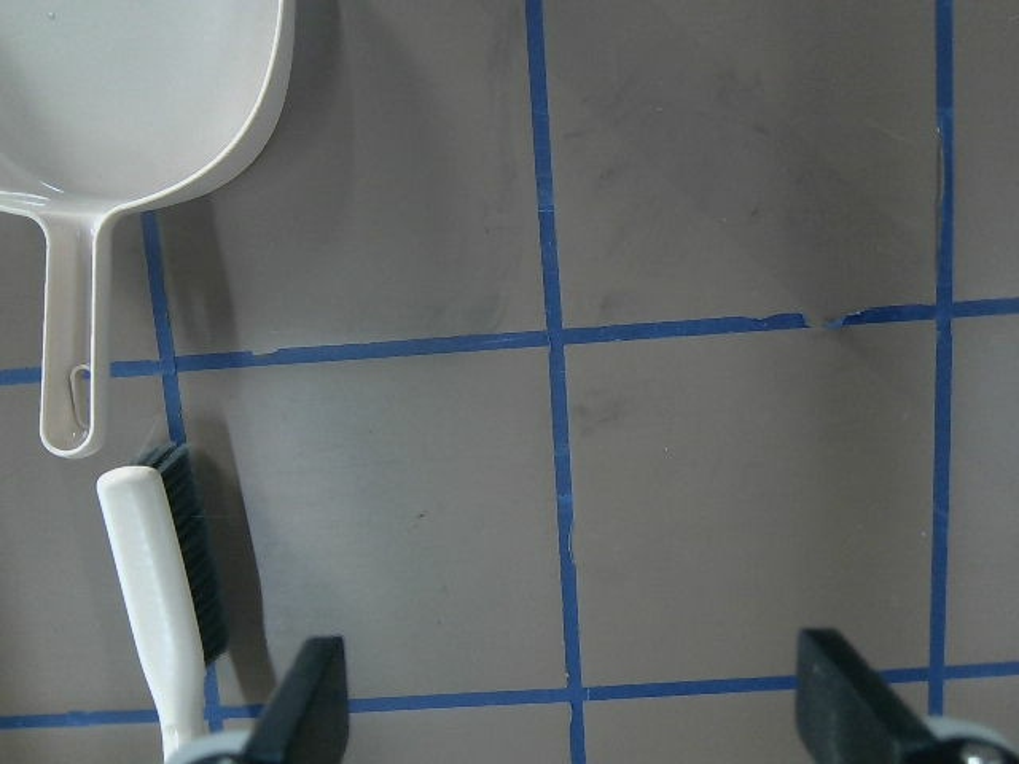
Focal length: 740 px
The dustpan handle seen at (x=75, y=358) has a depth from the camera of 39.7 centimetres.
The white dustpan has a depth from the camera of 43.9 centimetres.
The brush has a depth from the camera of 42.2 centimetres.
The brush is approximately 5.5 centimetres in width.
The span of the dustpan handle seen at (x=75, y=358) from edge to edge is 3.3 centimetres.
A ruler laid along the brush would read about 16.0 centimetres.
